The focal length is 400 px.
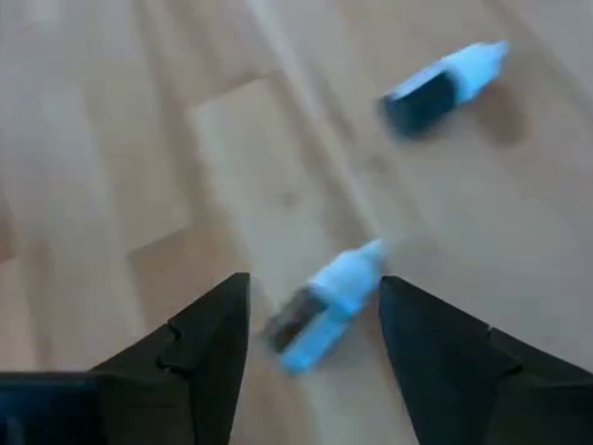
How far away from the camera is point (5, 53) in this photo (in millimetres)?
213

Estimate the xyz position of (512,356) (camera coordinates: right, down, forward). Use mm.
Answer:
(35, 22, 65)

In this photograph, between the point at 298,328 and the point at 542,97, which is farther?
the point at 542,97

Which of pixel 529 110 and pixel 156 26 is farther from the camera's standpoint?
pixel 156 26

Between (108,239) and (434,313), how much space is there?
5.37 inches

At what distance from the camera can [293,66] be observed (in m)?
0.18

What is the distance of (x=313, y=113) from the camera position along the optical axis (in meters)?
0.17

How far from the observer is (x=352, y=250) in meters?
0.14

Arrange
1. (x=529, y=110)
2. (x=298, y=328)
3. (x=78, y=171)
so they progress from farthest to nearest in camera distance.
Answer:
(x=78, y=171), (x=529, y=110), (x=298, y=328)

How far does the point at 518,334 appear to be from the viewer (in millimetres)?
132

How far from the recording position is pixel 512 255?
0.462 feet

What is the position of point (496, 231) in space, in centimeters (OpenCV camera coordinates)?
(7.1, 0.3, 14.4)

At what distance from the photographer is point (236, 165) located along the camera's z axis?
16.9 centimetres

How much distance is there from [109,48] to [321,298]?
0.17 m

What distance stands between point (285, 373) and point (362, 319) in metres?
0.03

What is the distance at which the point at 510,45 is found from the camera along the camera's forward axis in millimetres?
169

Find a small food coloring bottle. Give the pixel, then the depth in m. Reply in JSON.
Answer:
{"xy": [323, 307], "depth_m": 0.128}

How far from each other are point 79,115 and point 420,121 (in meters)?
0.16
